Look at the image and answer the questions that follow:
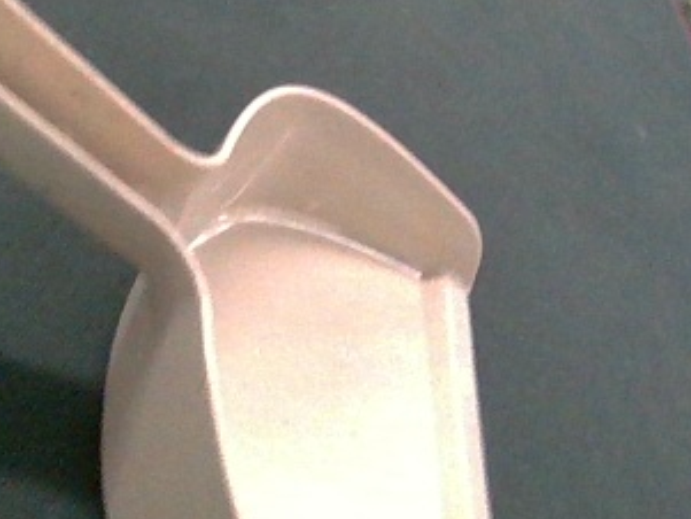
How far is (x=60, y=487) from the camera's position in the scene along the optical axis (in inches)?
9.42

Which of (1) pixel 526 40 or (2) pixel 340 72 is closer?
(2) pixel 340 72

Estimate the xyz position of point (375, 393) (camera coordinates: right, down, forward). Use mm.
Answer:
(10, 49, 336)

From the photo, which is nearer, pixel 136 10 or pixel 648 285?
pixel 136 10

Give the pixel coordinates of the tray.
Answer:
[304,465]

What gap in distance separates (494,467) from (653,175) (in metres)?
0.435

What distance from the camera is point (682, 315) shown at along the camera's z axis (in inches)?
25.28

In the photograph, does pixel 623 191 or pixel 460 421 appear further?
pixel 623 191

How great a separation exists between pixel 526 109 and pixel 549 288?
6.50 inches

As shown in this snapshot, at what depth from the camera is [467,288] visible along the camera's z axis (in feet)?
1.256

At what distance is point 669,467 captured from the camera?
509 mm

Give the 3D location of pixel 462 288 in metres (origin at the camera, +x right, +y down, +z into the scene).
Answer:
(0.047, 0.012, 0.382)

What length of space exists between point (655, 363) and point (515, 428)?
181 millimetres

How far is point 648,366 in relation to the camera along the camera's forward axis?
1.834ft

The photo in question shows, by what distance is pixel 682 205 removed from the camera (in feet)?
2.529

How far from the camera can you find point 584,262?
22.55 inches

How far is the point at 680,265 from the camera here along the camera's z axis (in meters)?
0.692

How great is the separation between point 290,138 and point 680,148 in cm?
64.7
